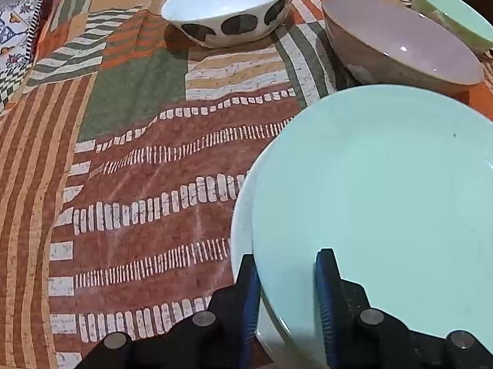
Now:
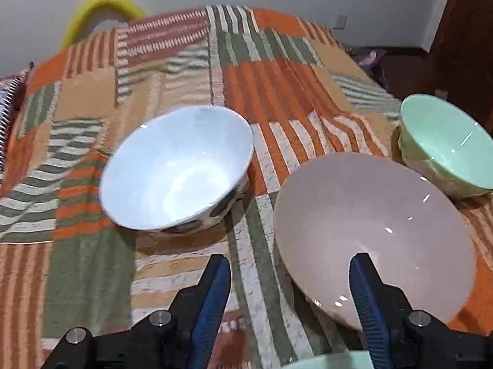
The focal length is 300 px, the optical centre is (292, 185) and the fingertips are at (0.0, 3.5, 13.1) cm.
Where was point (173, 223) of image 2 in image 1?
[234, 13]
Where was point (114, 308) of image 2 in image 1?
[162, 99]
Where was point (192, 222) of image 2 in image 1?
[250, 16]
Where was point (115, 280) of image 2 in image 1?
[166, 79]
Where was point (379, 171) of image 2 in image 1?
[397, 12]
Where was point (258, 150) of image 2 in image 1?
[294, 2]
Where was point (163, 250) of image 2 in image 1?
[217, 54]
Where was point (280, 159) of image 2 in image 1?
[314, 7]
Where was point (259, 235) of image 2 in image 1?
[303, 41]
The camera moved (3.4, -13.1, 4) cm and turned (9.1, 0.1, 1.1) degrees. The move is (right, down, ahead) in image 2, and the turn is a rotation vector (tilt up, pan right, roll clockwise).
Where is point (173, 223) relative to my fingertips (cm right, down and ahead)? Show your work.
Match in image 1: (234, 13)
Lens distortion: too large to triangulate
Depth by eye ~ 19.4 cm
Right of the camera ~ -8.2 cm
Down from the camera ~ 2.6 cm
Offset = (right, down, depth) - fingertips = (-8.2, 2.6, 19.4) - (0.0, 3.5, 13.1) = (-8.2, -0.9, 6.3) cm
Between the fingers? no
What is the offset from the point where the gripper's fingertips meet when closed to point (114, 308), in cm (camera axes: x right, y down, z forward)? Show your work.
Match in image 1: (162, 99)
Lens distortion: too large to triangulate
Depth by eye ~ 19.1 cm
Right of the camera ~ -14.0 cm
Down from the camera ~ 9.7 cm
Offset = (right, down, depth) - fingertips = (-14.0, 9.7, 19.1) - (0.0, 3.5, 13.1) = (-14.0, 6.2, 6.0) cm
Between the fingers? no
